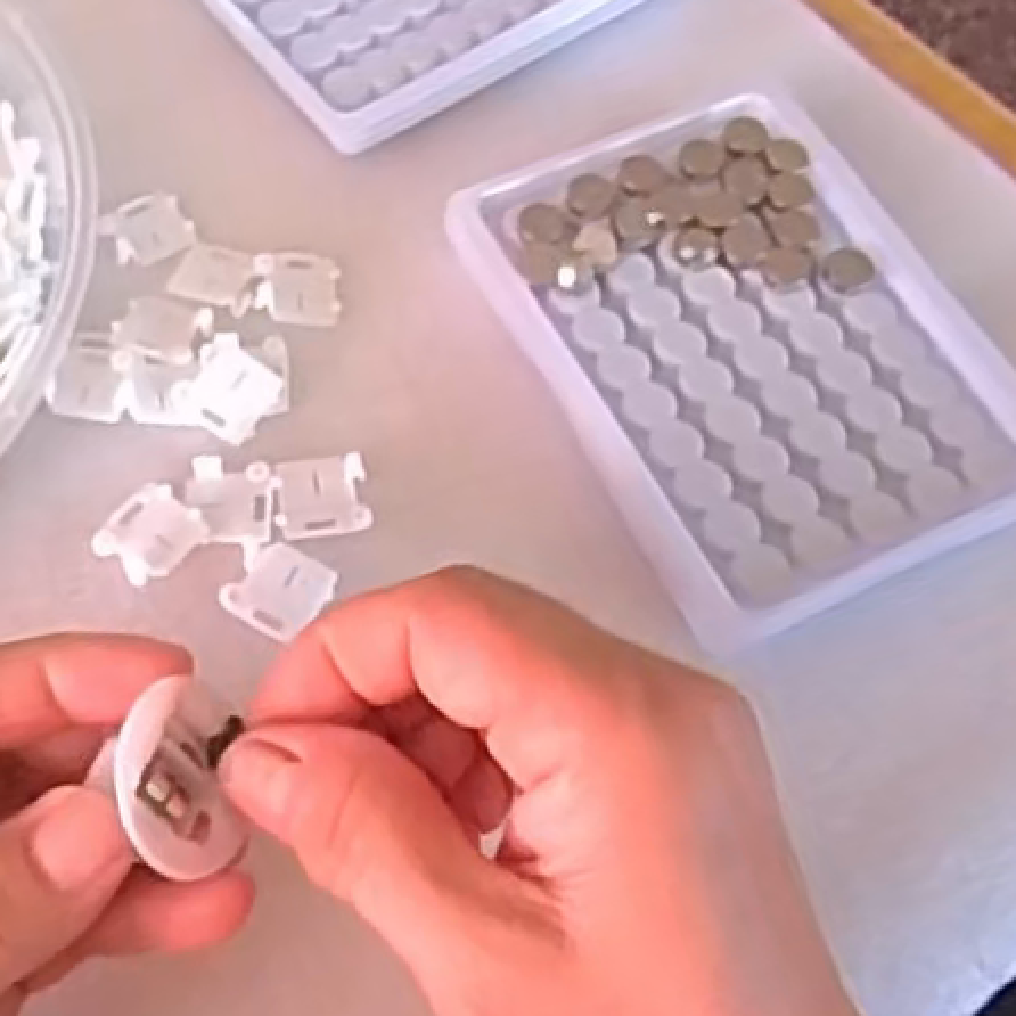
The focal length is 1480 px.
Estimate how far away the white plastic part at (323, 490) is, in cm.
34.2
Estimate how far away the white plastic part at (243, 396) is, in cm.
35.6
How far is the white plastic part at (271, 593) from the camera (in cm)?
32.9
